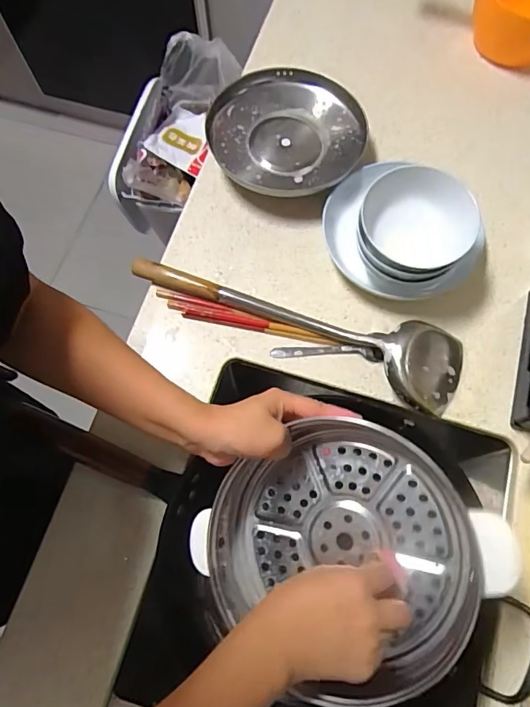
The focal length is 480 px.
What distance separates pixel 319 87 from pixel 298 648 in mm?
666

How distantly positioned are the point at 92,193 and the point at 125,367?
1.59 meters

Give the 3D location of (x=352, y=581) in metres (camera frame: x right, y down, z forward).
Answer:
(0.064, 0.168, 0.354)

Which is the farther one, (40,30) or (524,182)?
(40,30)

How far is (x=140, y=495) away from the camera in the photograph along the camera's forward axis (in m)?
0.52

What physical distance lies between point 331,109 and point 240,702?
0.68 m

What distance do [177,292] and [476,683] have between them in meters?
0.53

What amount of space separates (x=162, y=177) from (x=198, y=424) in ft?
1.85

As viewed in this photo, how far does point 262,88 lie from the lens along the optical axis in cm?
67.5

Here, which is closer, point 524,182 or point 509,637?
point 509,637

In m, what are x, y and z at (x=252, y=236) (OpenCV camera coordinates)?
(-0.016, -0.155, 0.636)

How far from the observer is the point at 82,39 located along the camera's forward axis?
137.1 cm

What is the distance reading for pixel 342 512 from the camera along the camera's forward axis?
443 mm

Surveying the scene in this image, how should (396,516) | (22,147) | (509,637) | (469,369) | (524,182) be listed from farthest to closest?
1. (22,147)
2. (524,182)
3. (469,369)
4. (509,637)
5. (396,516)

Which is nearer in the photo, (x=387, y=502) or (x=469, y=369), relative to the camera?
(x=387, y=502)

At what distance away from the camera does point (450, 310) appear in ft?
1.96

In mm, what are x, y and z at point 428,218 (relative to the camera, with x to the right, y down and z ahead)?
(186, -154, 543)

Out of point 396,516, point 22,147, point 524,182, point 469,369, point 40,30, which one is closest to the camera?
point 396,516

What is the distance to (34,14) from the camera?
133.8 cm

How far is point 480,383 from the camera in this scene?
56.9 cm

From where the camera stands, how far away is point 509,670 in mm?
465

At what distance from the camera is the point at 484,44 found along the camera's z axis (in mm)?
729

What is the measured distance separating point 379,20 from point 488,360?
57.6cm
